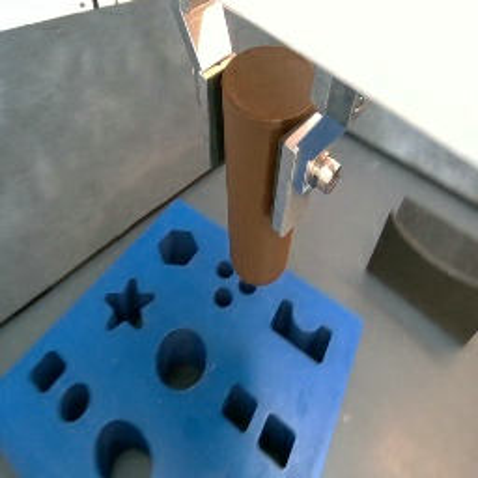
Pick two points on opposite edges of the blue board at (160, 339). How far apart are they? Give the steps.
Real size ≈ 27.7 cm
Opposite edges: (40, 339), (357, 339)
Size in the image = 357 - 40 = 317 px
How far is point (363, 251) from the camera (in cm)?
39.9
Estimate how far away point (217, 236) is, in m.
0.326
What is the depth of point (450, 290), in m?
0.313
